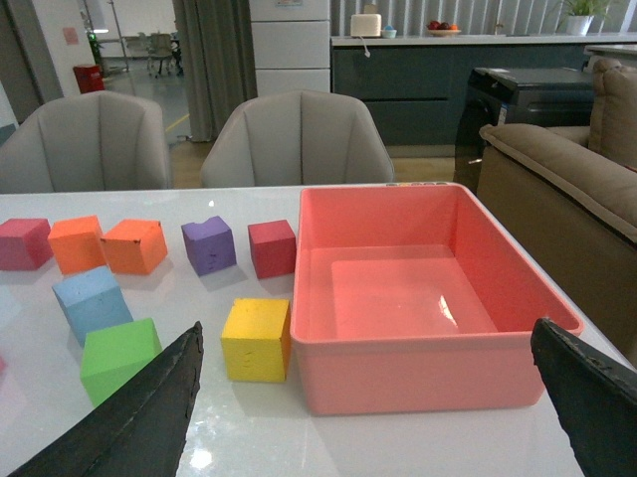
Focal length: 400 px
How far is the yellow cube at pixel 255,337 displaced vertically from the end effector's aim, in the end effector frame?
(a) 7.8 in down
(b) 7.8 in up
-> (a) 7.8 in down
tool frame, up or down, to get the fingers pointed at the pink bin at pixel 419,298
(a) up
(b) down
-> (b) down
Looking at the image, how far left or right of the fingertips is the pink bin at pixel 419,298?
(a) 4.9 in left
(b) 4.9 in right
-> (b) 4.9 in right
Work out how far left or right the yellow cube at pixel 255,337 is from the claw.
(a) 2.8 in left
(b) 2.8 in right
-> (a) 2.8 in left
